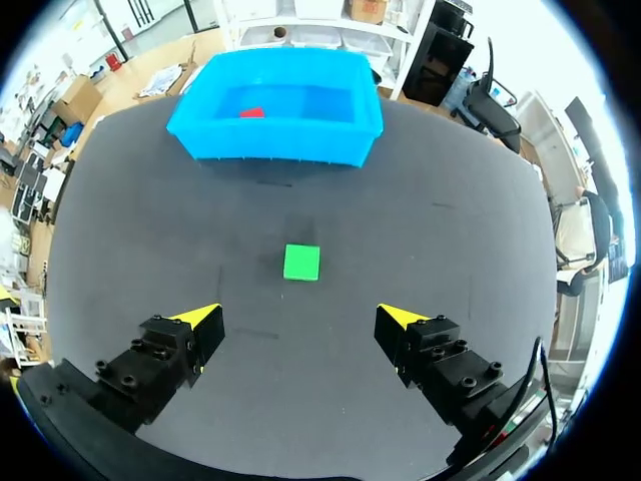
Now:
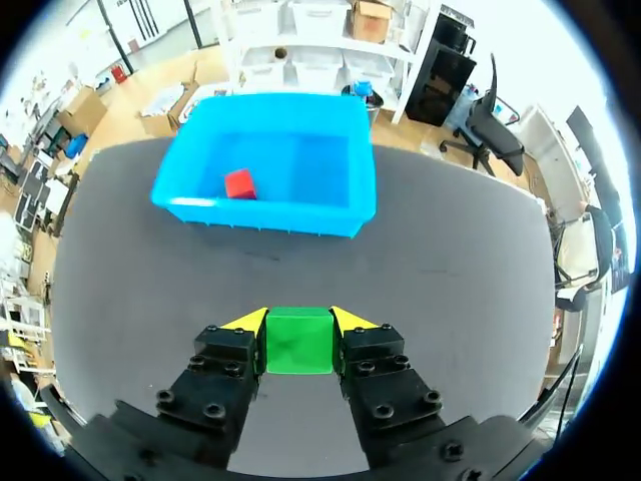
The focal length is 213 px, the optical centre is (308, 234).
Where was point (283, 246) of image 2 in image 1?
[295, 174]
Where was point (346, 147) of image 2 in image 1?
[350, 97]
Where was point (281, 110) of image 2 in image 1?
[291, 63]
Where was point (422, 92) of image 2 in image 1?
[419, 73]
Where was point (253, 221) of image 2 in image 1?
[267, 149]
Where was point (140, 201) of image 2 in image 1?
[148, 151]
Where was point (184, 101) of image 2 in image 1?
[183, 80]
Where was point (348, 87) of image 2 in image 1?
hidden
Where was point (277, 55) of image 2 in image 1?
[277, 34]
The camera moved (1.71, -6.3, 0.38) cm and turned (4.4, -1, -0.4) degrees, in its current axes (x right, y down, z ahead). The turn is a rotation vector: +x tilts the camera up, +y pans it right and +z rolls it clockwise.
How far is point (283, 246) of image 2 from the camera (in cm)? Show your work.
Match in image 1: (295, 174)
Lens distortion: small
With the camera's turn undone = (295, 174) rotated by (-4.4, 1, 0.4) degrees = (299, 191)
Shift in y = 191 - 246 = -55 px
Pixels from centre = 191 - 234 = -43 px
Depth = (focal length · move down - pixels from centre · move ahead) / shift = (213 · (-6.3) - (-43) · 0.38) / (-55) = (-1341.9 - (-16.34)) / (-55) = -1325.56 / (-55) = 24.1 cm
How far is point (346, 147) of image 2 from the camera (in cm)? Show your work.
Match in image 1: (350, 97)
Lens distortion: too large to triangulate
Depth by eye ≈ 27.4 cm
